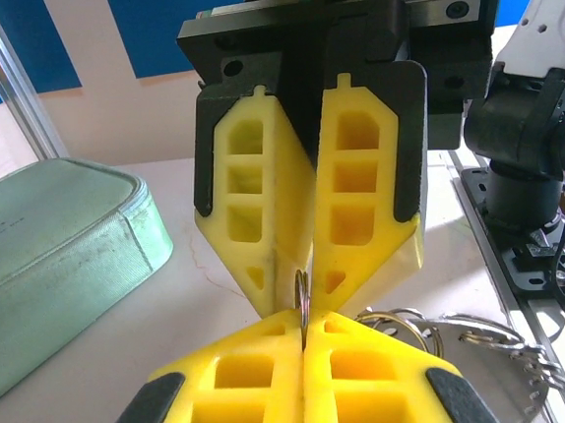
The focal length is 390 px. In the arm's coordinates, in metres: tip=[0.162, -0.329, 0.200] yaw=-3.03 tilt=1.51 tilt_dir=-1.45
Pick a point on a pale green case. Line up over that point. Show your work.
Pale green case: pixel (76, 235)
Going straight down, the gripper lands: below the picture
Error right in the picture ≈ -0.224 m
Error up in the picture ≈ 0.213 m
Picture right, in the arm's axes = (cos(yaw), sin(yaw)) = (cos(-3.03), sin(-3.03)) = (-0.994, -0.111)
Picture up, in the arm's axes = (-sin(yaw), cos(yaw)) = (0.111, -0.994)
Move = error right × picture right + error up × picture up = -0.224 × (-0.994, -0.111) + 0.213 × (0.111, -0.994) = (0.246, -0.187) m
Goal = tip + move = (0.162, -0.329) + (0.246, -0.187) = (0.408, -0.516) m
Distance to move = √(0.246² + (-0.187)²) = 0.309 m
Lined up before the move (within 0.02 m)? 0.309 ≥ 0.02, so no
